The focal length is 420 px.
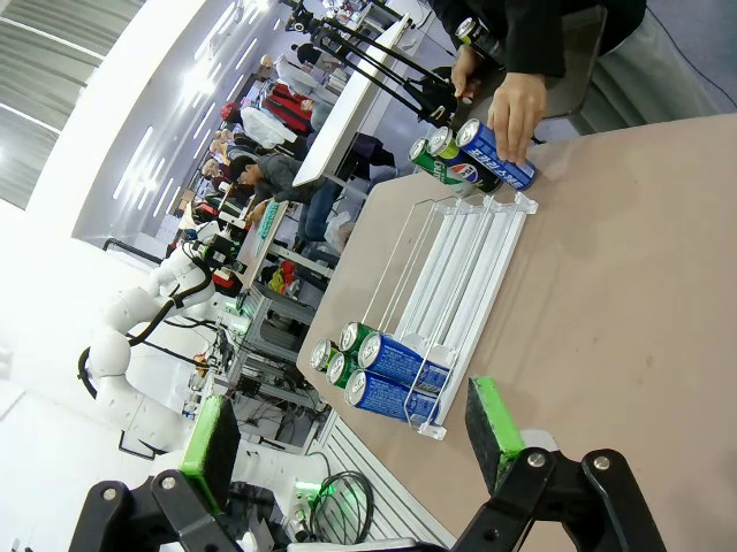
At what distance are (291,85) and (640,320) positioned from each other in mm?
4584

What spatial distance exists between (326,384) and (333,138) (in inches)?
59.38

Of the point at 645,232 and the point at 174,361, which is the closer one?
the point at 645,232

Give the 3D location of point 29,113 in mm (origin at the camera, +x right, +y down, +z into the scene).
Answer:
(-3087, -1572, 2663)

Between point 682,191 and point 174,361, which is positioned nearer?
point 682,191

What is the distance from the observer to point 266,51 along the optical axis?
4.241 metres

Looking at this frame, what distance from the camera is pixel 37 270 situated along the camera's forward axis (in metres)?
3.002

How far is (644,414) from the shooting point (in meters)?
0.332

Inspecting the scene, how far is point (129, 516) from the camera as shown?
3.15 inches

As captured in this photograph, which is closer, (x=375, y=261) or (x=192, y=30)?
(x=375, y=261)

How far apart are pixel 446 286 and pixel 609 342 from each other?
1.088 ft

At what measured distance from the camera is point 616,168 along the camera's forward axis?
0.475 metres

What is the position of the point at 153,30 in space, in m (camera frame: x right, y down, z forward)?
(-2.001, -2.378, 3.025)

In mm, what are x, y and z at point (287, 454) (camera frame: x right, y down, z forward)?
(-217, 450, 1044)

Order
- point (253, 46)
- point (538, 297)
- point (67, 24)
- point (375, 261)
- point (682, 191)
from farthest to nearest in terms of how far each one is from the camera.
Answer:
point (253, 46), point (67, 24), point (375, 261), point (538, 297), point (682, 191)

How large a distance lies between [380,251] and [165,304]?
58.6cm

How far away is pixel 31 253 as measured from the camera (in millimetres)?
2954

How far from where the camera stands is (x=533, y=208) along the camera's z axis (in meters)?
0.589

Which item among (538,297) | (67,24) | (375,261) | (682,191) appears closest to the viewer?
(682,191)

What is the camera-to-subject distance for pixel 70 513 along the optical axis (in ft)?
8.118

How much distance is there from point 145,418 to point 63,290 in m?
3.250

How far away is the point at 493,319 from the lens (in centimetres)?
58.3

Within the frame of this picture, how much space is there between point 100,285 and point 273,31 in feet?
11.061
